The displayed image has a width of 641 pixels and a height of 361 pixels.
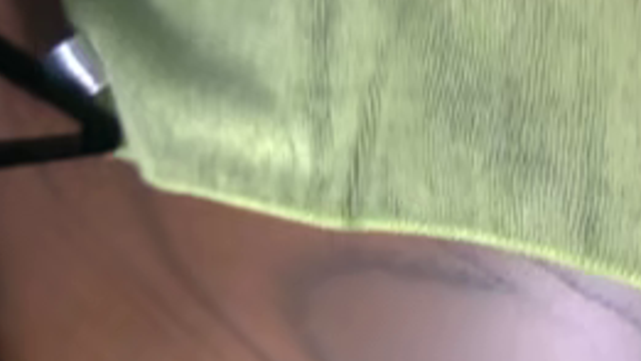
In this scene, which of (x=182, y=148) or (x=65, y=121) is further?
(x=65, y=121)

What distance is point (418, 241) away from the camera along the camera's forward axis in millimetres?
254

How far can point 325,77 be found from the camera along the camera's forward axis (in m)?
0.28

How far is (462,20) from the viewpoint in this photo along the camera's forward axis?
0.773ft

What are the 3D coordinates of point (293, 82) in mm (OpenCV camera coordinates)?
(-8, -33, 286)

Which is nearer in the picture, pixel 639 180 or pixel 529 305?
pixel 639 180

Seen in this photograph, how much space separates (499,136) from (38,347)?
0.29m

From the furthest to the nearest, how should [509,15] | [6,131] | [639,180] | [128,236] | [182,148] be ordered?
[6,131] > [128,236] > [182,148] > [509,15] > [639,180]

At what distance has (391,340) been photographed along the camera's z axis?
10.45 inches

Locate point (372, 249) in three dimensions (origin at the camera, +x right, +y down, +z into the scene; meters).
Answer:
(0.018, 0.023, 0.269)

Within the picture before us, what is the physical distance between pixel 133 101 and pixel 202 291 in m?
0.08

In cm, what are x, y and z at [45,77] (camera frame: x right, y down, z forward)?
(-10.4, -3.9, 34.7)

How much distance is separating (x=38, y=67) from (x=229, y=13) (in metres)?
0.09

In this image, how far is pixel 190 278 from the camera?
13.36 inches

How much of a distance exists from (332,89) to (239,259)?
0.267 feet

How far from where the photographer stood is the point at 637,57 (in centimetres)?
19.7

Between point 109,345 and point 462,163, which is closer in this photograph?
point 462,163

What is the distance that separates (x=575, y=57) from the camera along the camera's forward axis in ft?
0.69

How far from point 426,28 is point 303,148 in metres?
0.07

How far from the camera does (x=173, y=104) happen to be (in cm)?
32.6

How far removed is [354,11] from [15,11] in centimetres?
20.8

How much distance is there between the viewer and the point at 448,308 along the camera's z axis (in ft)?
0.81

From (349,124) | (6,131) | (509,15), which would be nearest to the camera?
(509,15)
